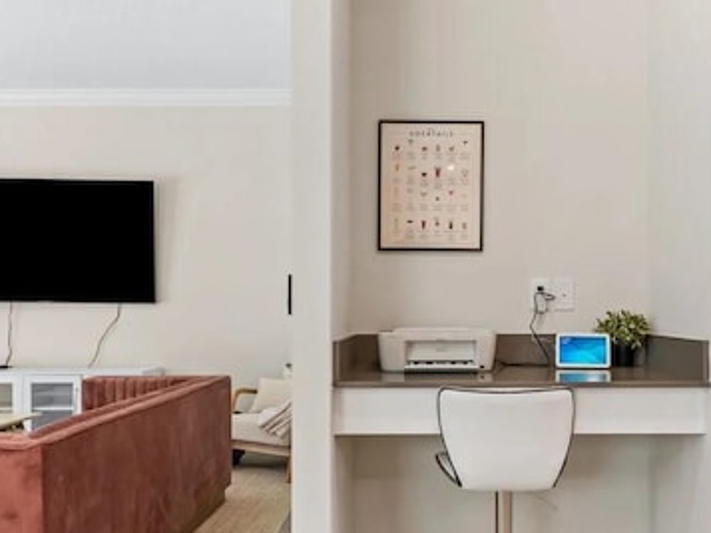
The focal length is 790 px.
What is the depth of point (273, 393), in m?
5.50
